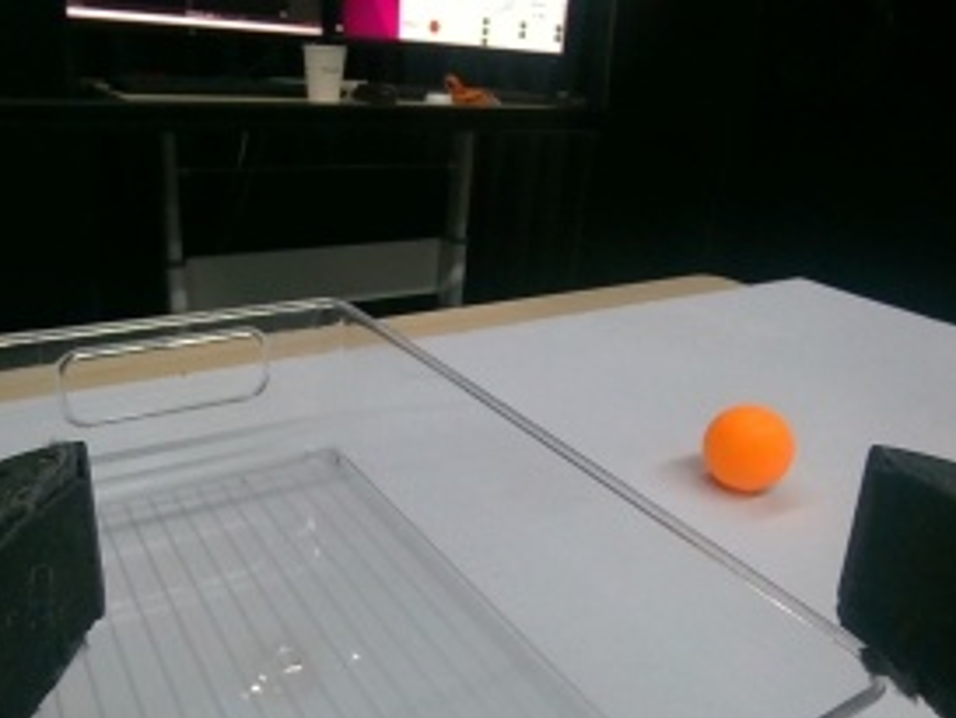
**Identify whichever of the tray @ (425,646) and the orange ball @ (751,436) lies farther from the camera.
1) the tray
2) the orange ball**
2

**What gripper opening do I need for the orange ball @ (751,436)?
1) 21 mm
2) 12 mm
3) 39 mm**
3

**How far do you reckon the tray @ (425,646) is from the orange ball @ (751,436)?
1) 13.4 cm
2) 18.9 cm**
2

